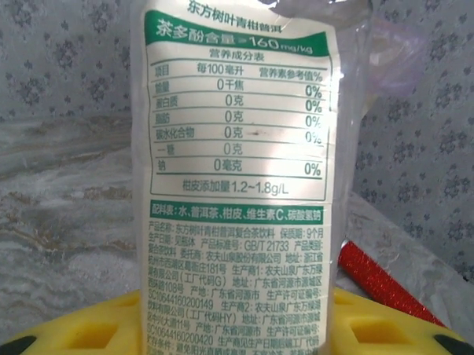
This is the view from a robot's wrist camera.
the red cylinder seen at (383,283) left-right relation to gripper: Right
left-right and up-down from the tool axis to the label seen at (238,196): 0.1 cm right, 4.4 cm up
forward gap from the jaw tips along the approach axis to the red cylinder seen at (383,283): 25.6 cm
the label seen at (238,196) camera depth: 6.1 cm
